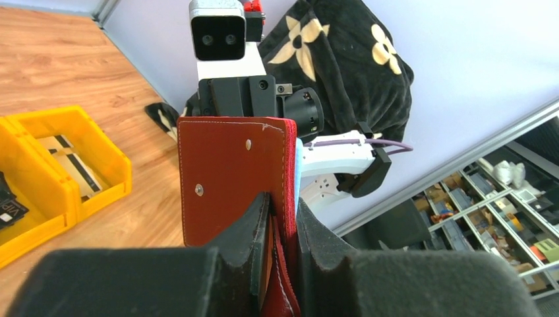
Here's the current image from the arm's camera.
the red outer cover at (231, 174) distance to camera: 15.1 cm
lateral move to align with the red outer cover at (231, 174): Left: 2.8 cm
